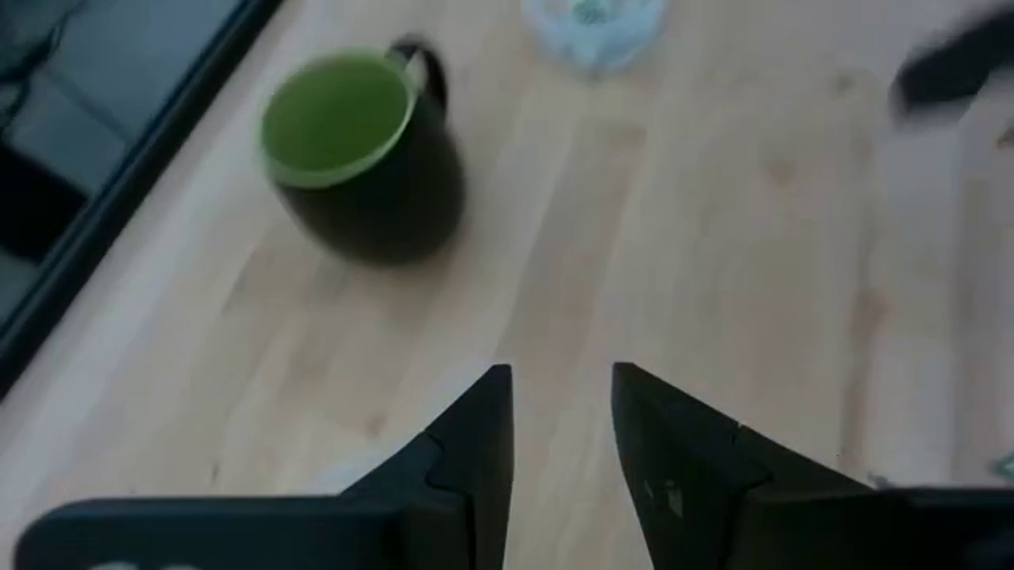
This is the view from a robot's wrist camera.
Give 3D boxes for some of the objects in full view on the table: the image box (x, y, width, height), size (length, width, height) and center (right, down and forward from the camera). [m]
1. black and green mug: [261, 36, 203, 227]; [0.118, 0.091, 0.104]; [-0.073, -0.071, 0.302] m

